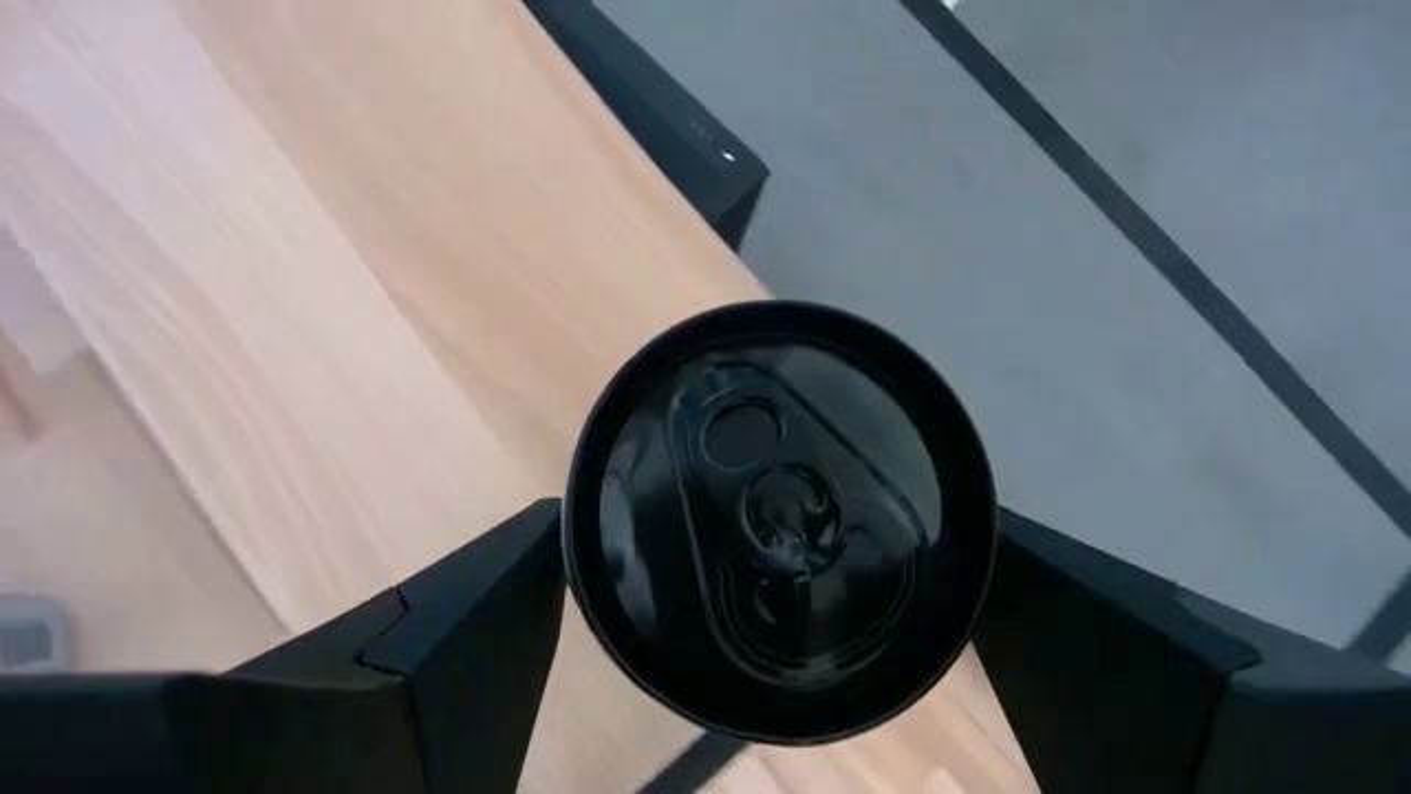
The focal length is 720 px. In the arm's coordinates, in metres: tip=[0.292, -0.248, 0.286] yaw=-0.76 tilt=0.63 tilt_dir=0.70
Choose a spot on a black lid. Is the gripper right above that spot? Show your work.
Black lid: pixel (770, 519)
Spot straight below the gripper: (767, 524)
Offset right in the image: about -0.004 m
Offset up in the image: about -0.001 m
Image right, in the arm's axes = (cos(yaw), sin(yaw)) = (cos(-0.76), sin(-0.76)) = (0.725, -0.689)
Image up, in the arm's axes = (-sin(yaw), cos(yaw)) = (0.689, 0.725)
Move = offset right * image right + offset up * image up = -0.004 * (0.725, -0.689) + (-0.001) * (0.689, 0.725) = (-0.004, 0.002) m
Goal = tip + move = (0.292, -0.248) + (-0.004, 0.002) = (0.288, -0.246) m
Length of the move = sqrt((-0.004)^2 + 0.002^2) = 0.004 m
Lined up (within 0.02 m)? 0.004 < 0.02, so yes
